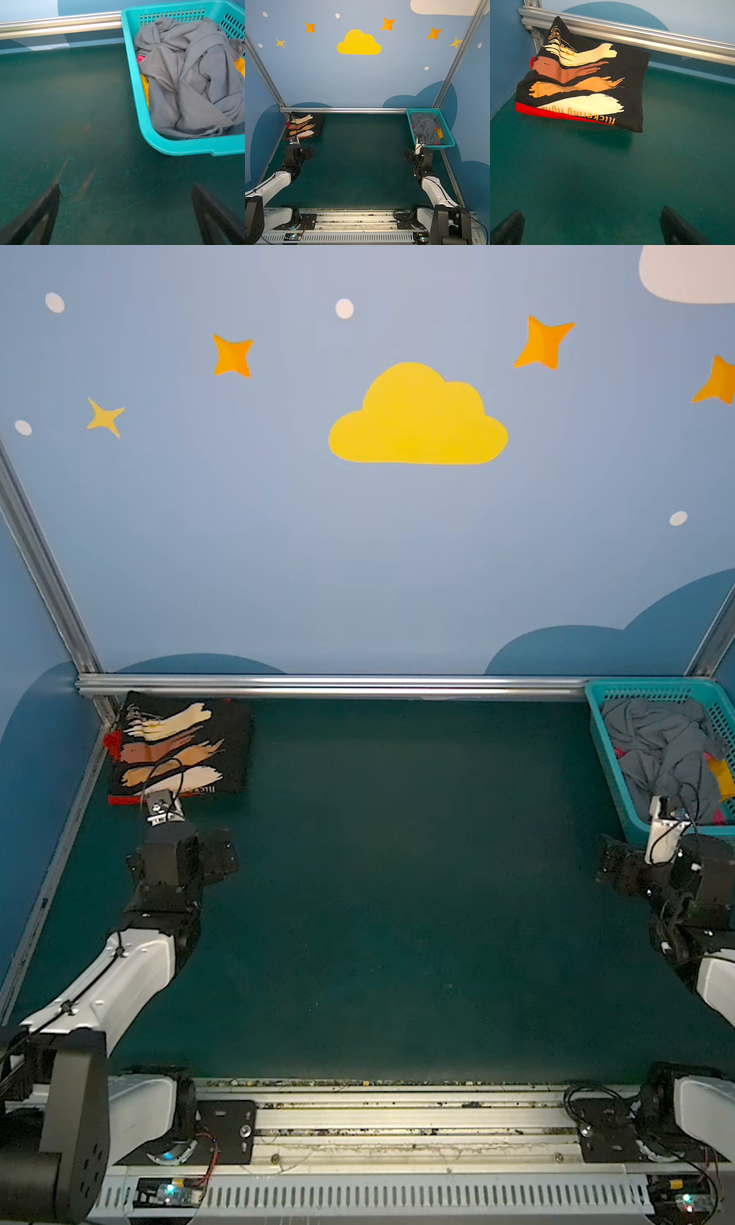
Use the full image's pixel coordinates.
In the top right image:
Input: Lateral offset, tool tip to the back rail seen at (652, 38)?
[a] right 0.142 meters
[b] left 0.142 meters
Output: a
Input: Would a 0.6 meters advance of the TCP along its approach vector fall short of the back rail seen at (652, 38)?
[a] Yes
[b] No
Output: b
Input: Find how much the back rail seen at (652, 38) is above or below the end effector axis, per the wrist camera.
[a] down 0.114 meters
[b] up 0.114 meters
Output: b
